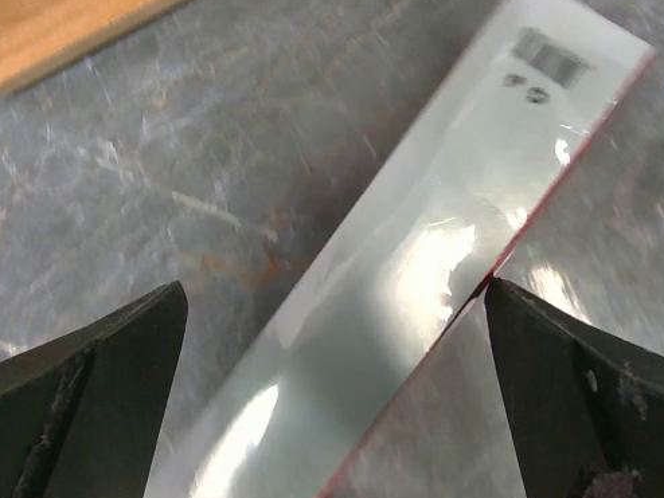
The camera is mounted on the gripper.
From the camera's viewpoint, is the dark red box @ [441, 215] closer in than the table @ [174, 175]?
Yep.
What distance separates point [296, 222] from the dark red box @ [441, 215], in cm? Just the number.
8.0
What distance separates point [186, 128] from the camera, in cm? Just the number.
21.0
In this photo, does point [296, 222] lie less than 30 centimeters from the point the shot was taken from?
Yep.
